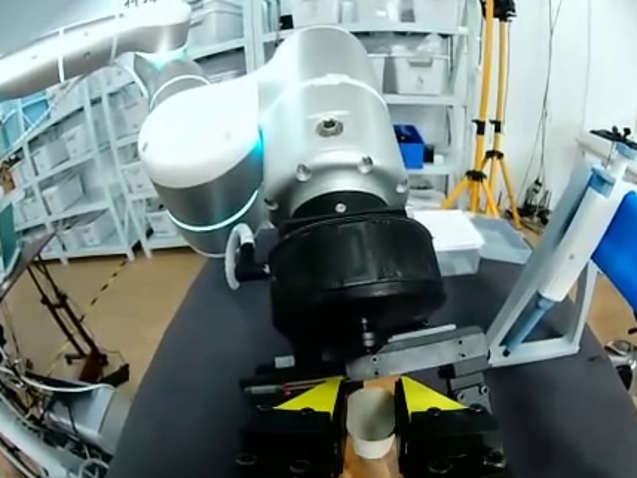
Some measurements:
From the lens, point [260, 9] is about 5 ft away.
From the lens, point [517, 196] is about 7 ft away.
From the lens, point [564, 97] is about 6 ft away.
